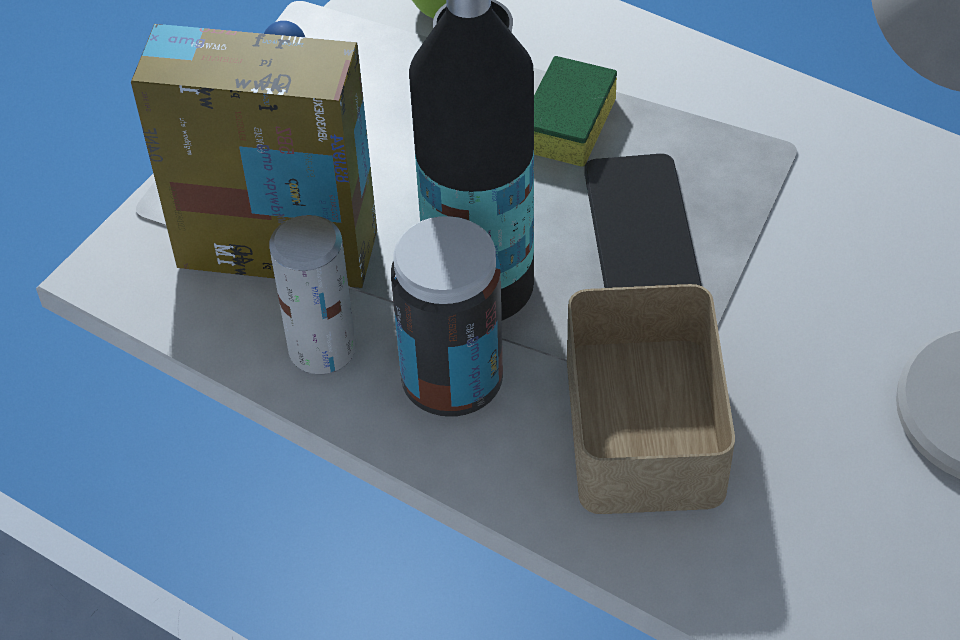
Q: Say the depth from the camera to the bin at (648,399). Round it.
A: The camera is 1.3 meters from the bin at (648,399).
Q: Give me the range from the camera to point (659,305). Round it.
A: Approximately 1.3 meters.
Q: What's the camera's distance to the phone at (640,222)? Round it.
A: Maybe 1.4 meters.
